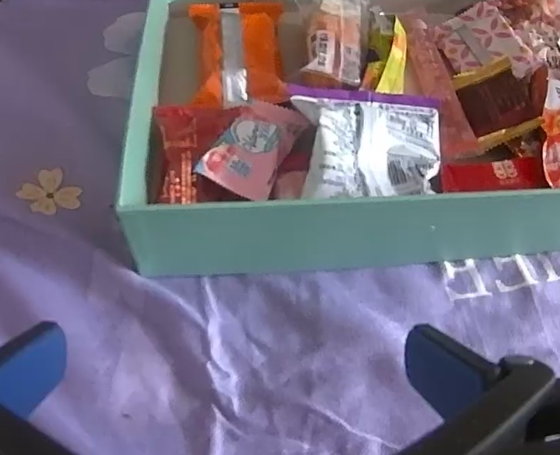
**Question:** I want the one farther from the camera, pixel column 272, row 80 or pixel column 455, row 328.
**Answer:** Pixel column 272, row 80

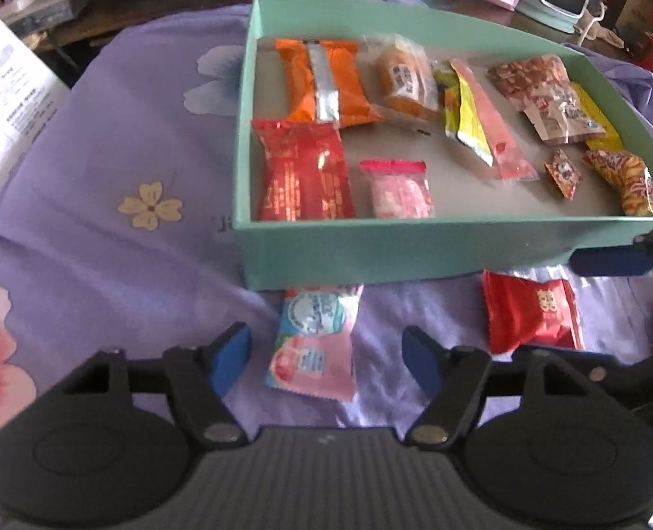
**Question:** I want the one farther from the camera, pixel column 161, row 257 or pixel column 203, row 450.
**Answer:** Pixel column 161, row 257

